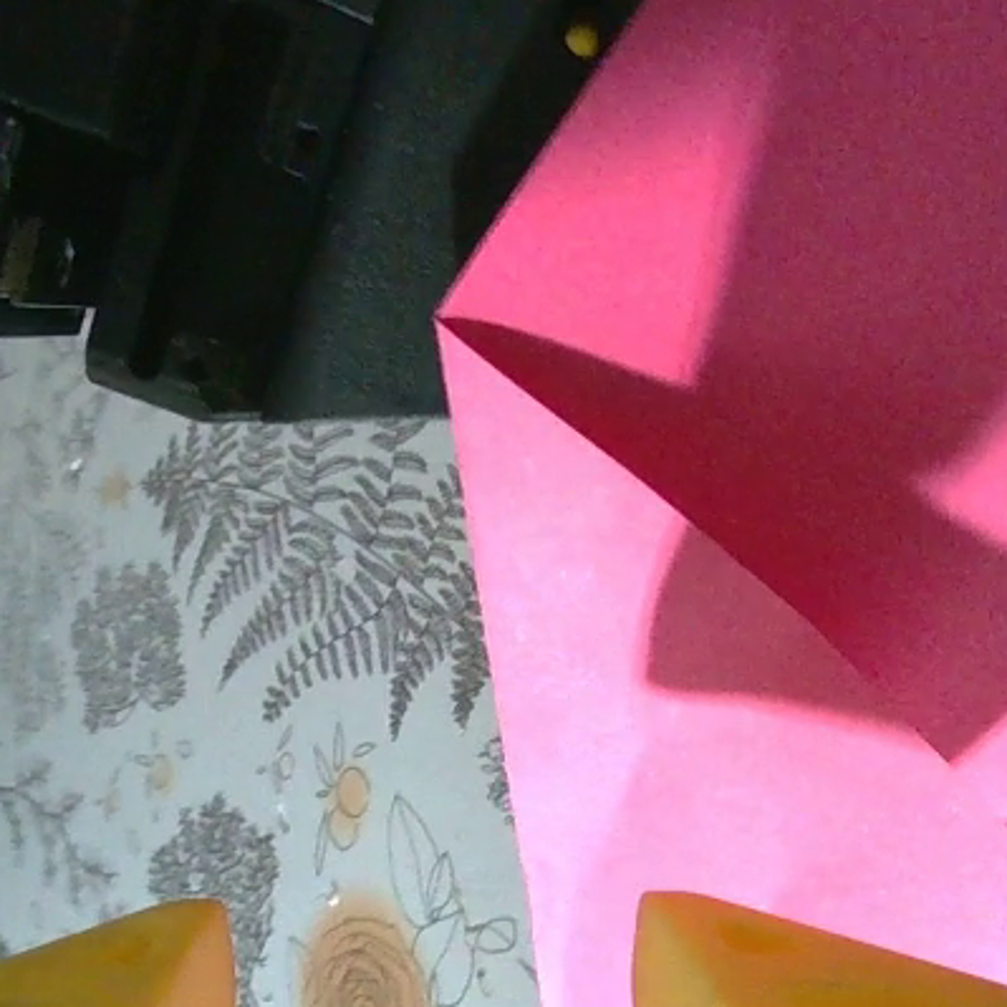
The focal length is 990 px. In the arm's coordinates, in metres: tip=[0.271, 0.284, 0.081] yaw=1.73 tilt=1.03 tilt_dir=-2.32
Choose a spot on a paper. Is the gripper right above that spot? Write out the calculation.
Paper: at (831, 341)
Where the gripper would land: (780, 915)
Error right in the picture ≈ 0.038 m
Error up in the picture ≈ 0.057 m
Picture right, in the arm's axes = (cos(yaw), sin(yaw)) = (cos(1.73), sin(1.73)) = (-0.159, 0.987)
Picture up, in the arm's axes = (-sin(yaw), cos(yaw)) = (-0.987, -0.159)
Move = error right × picture right + error up × picture up = 0.038 × (-0.159, 0.987) + 0.057 × (-0.987, -0.159) = (-0.062, 0.028) m
Goal = tip + move = (0.271, 0.284) + (-0.062, 0.028) = (0.209, 0.312) m
Length of the move = √((-0.062)² + 0.028²) = 0.068 m
Lined up (within 0.02 m)? 0.068 ≥ 0.02, so no
